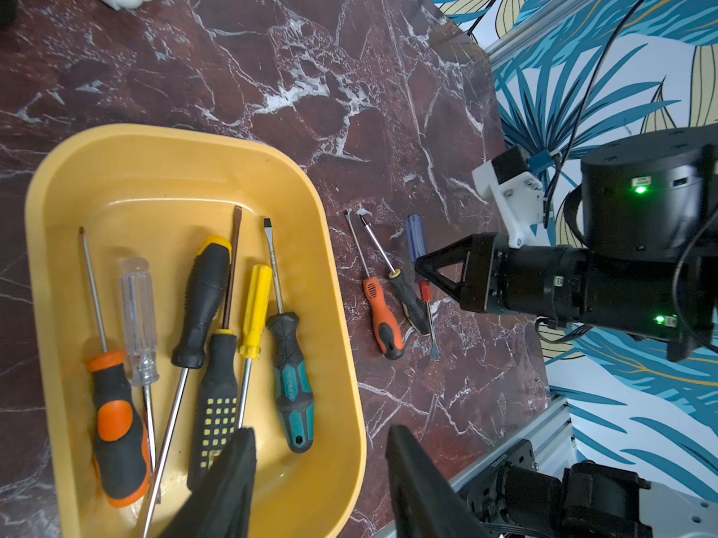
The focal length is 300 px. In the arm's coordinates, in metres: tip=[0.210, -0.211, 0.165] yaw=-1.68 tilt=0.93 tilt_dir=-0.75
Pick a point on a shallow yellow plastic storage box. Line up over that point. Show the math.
Shallow yellow plastic storage box: at (152, 185)
Spot straight below the gripper: (186, 386)
Gap right in the image: about -0.038 m
Gap up in the image: about 0.125 m
Image right, in the arm's axes = (cos(yaw), sin(yaw)) = (cos(-1.68), sin(-1.68)) = (-0.109, -0.994)
Image up, in the arm's axes = (-sin(yaw), cos(yaw)) = (0.994, -0.109)
Move = gap right * image right + gap up * image up = -0.038 * (-0.109, -0.994) + 0.125 * (0.994, -0.109) = (0.128, 0.024) m
Target = tip + move = (0.210, -0.211) + (0.128, 0.024) = (0.338, -0.187) m
Distance to move = sqrt(0.128^2 + 0.024^2) = 0.130 m
Lined up before the move (within 0.02 m)? 0.130 >= 0.02, so no
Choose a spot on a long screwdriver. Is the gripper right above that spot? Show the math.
Long screwdriver: at (122, 456)
Spot straight below the gripper: (186, 386)
Gap right in the image: about -0.037 m
Gap up in the image: about -0.029 m
Image right, in the arm's axes = (cos(yaw), sin(yaw)) = (cos(-1.68), sin(-1.68)) = (-0.109, -0.994)
Image up, in the arm's axes = (-sin(yaw), cos(yaw)) = (0.994, -0.109)
Move = gap right * image right + gap up * image up = -0.037 * (-0.109, -0.994) + (-0.029) * (0.994, -0.109) = (-0.025, 0.040) m
Target = tip + move = (0.210, -0.211) + (-0.025, 0.040) = (0.185, -0.171) m
Distance to move = sqrt((-0.025)^2 + 0.040^2) = 0.047 m
Lined up (within 0.02 m)? 0.047 >= 0.02, so no
